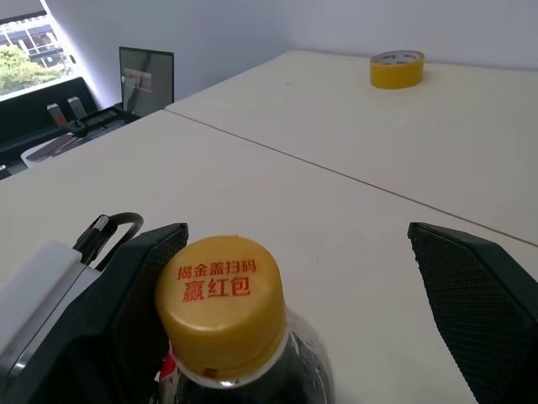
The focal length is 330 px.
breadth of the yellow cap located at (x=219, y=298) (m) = 0.026
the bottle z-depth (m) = 0.068
